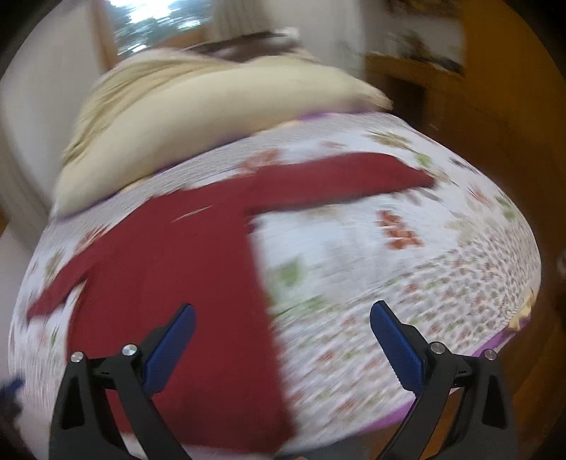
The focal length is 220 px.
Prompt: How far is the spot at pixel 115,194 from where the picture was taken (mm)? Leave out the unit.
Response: 655

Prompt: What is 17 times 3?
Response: 17 times 3 is 51.

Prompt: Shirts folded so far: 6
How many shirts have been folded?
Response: So far, 6 shirts have been folded.

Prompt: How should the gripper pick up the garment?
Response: Pinch the fabric gently at an edge and lift slowly so it doesn't drag the sheet along.

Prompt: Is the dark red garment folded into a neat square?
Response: No, it is spread out with its sleeves extended.

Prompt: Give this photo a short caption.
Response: Dark red long-sleeved top laid on a bed

